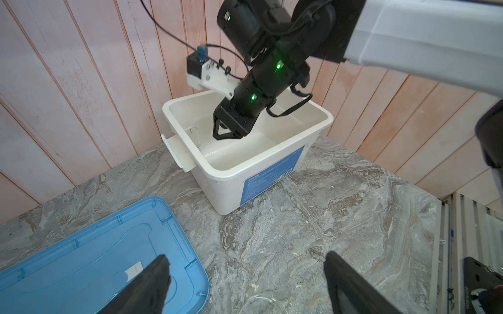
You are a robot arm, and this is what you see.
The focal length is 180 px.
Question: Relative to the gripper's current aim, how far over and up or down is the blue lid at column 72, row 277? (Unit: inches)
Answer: Left: 11.7 inches, down: 8.4 inches.

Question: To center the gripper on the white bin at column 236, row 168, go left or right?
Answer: Left.

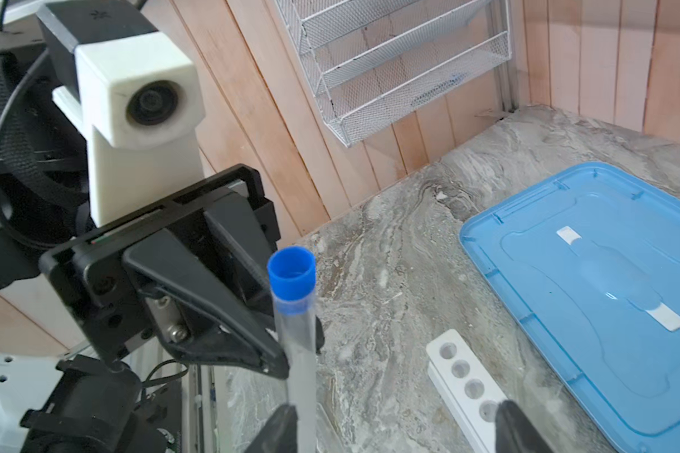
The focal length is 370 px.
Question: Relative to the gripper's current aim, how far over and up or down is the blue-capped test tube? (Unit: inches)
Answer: Left: 1.3 inches, up: 0.5 inches.

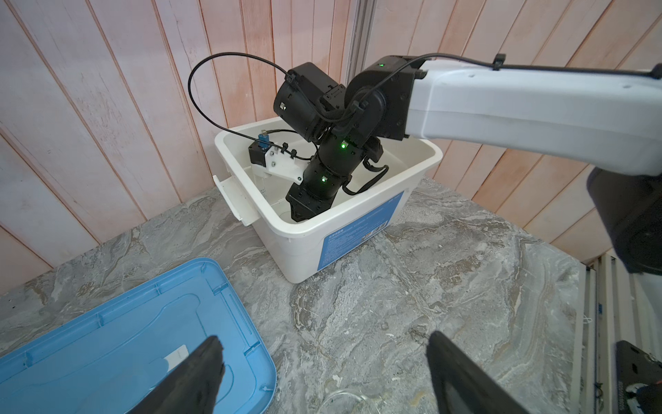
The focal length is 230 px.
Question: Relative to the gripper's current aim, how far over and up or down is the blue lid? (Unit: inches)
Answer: Left: 11.5 inches, down: 8.3 inches.

